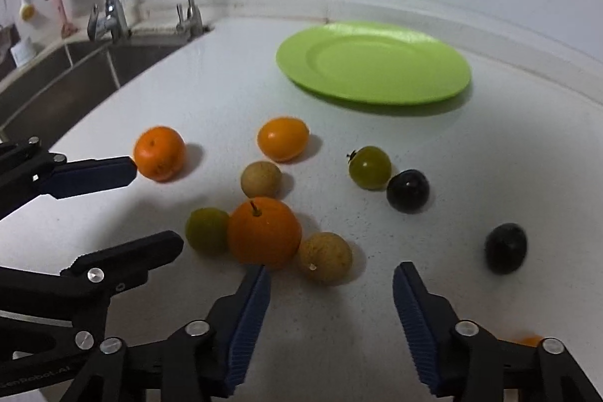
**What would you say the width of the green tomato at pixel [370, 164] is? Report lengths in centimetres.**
Approximately 2.8 cm.

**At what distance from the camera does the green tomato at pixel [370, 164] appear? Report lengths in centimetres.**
Maybe 19.6 cm.

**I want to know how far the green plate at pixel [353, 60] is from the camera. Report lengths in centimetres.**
I'd estimate 33.8 cm.

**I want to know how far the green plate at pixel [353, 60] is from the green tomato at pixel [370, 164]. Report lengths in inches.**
I get 7.7 in.

